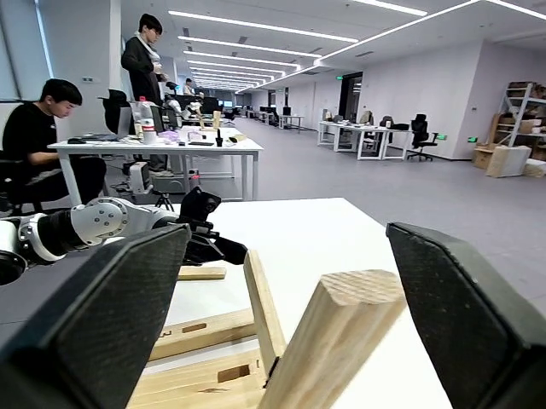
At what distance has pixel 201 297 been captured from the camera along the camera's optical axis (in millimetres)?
435

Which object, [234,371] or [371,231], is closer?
[234,371]

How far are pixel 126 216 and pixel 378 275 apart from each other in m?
0.363

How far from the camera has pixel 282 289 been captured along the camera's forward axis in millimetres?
468

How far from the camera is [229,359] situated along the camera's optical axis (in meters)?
0.301

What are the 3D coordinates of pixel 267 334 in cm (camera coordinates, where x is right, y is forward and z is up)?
(-1.3, 21.1, -9.6)

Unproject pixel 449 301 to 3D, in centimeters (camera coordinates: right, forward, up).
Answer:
(4.1, 6.4, -2.1)

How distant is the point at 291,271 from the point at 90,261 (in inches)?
18.67

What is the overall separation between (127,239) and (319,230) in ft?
2.127

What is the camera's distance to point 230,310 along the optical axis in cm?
41.0

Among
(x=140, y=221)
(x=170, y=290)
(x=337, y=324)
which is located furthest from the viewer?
(x=140, y=221)

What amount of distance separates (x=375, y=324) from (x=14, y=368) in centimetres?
11.8

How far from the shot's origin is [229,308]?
0.414 meters

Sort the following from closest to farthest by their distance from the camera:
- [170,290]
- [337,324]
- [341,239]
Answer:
[170,290] → [337,324] → [341,239]

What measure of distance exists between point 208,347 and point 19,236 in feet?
0.932

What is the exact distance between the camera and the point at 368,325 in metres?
0.118

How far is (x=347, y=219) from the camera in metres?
0.778

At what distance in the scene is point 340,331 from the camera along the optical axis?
0.384 feet

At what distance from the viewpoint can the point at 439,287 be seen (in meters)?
0.068

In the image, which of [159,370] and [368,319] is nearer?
[368,319]

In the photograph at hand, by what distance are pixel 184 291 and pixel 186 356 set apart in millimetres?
137

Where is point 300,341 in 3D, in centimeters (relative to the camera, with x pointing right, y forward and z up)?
(0.9, 13.1, -6.3)

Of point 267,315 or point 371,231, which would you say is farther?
point 371,231
